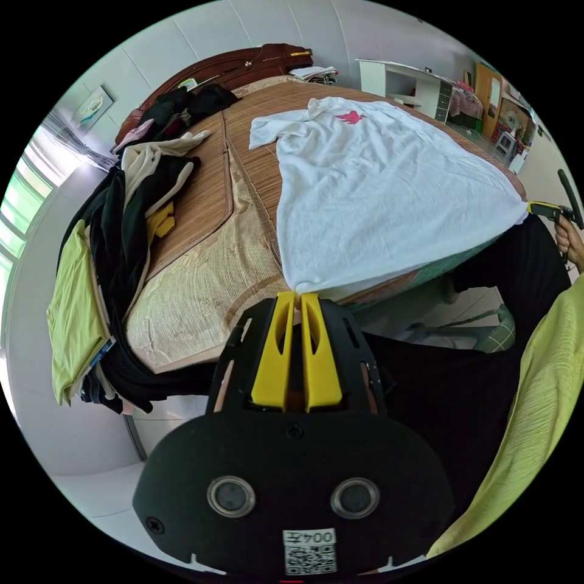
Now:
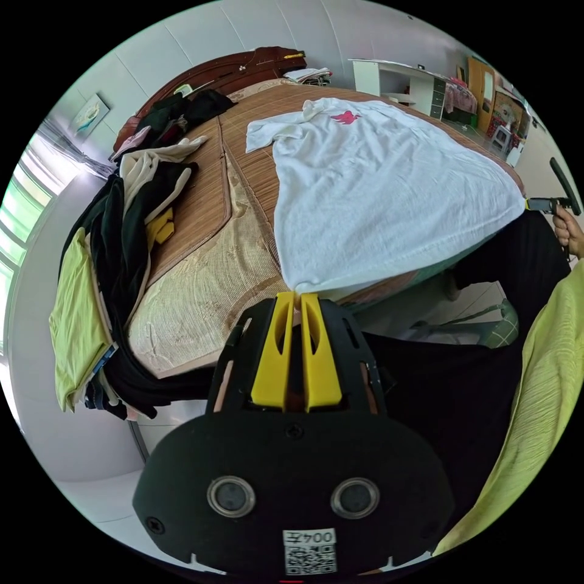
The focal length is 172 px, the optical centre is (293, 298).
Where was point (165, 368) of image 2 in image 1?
[163, 363]
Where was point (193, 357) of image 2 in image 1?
[191, 353]
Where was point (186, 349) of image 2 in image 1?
[184, 345]
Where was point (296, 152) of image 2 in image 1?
[300, 150]
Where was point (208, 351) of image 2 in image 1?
[206, 348]
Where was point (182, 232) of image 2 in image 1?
[182, 226]
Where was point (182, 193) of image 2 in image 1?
[184, 187]
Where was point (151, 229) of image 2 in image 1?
[151, 222]
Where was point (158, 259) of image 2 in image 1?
[158, 253]
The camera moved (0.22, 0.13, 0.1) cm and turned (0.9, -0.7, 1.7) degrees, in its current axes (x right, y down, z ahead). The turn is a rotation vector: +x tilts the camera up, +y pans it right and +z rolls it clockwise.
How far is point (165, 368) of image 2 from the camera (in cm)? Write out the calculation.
Match in image 1: (163, 363)
Lens distortion: too large to triangulate
Estimated depth ≈ 21.7 cm
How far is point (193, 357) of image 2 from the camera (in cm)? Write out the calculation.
Match in image 1: (191, 353)
Lens distortion: too large to triangulate
Estimated depth ≈ 19.8 cm
